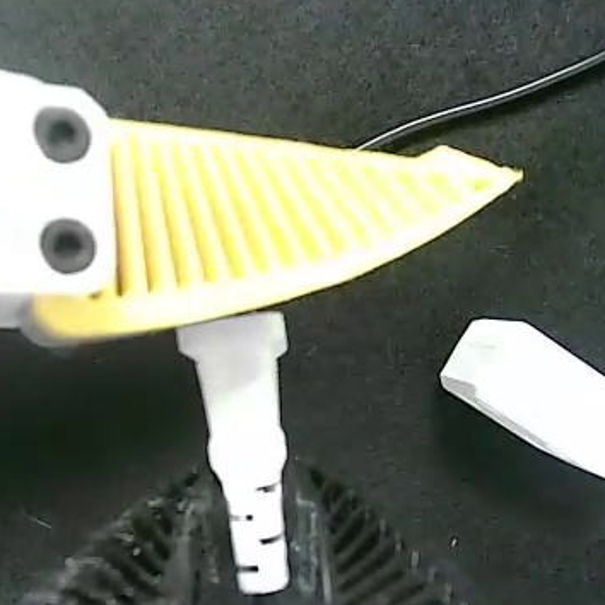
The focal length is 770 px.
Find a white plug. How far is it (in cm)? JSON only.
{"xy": [528, 383], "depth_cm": 17.9}
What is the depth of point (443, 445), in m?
0.209
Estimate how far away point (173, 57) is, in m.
0.198
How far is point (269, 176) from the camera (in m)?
0.092
